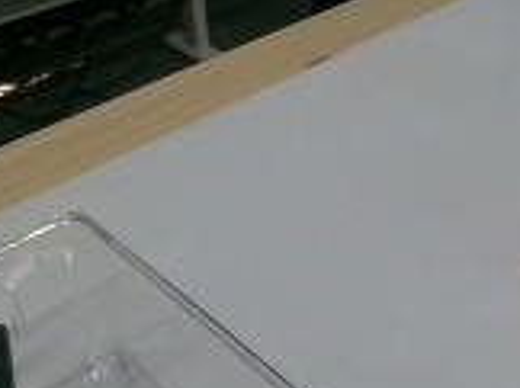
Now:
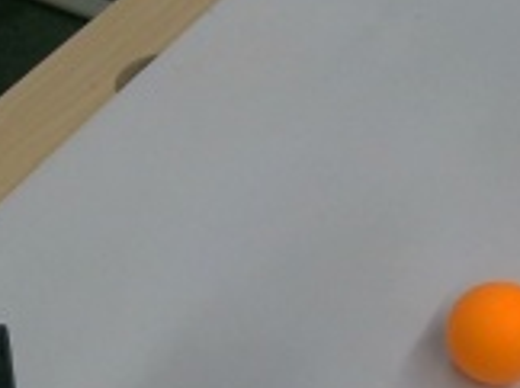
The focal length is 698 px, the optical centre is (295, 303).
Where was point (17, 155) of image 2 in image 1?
[225, 96]
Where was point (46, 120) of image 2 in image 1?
[251, 79]
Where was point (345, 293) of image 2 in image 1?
[483, 222]
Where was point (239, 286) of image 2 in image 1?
[397, 202]
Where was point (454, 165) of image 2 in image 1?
out of view
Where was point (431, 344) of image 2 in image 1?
out of view
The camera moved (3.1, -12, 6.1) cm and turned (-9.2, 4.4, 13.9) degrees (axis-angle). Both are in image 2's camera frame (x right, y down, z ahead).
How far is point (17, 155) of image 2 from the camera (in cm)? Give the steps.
In image 1: (225, 96)
Lens distortion: small
With the camera's turn undone = (225, 96) rotated by (9.2, -4.4, -13.9) degrees = (99, -4)
Shift in y = -4 - 155 = -159 px
Pixels from centre = -4 - 303 = -307 px
Depth = (focal length * move down - pixels from centre * move ahead) / shift = (698 * (-12) - (-307) * 6.1) / (-159) = (-8376 - (-1872.7)) / (-159) = -6503.3 / (-159) = 40.9 cm
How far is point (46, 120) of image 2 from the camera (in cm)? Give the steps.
In image 1: (251, 79)
Lens distortion: small
With the camera's turn undone = (251, 79) rotated by (9.2, -4.4, -13.9) degrees = (121, -29)
Shift in y = -29 - 120 = -149 px
Pixels from centre = -29 - 303 = -332 px
Depth = (focal length * move down - pixels from centre * move ahead) / shift = (698 * (-12) - (-332) * 6.1) / (-149) = (-8376 - (-2025.2)) / (-149) = -6350.8 / (-149) = 42.6 cm
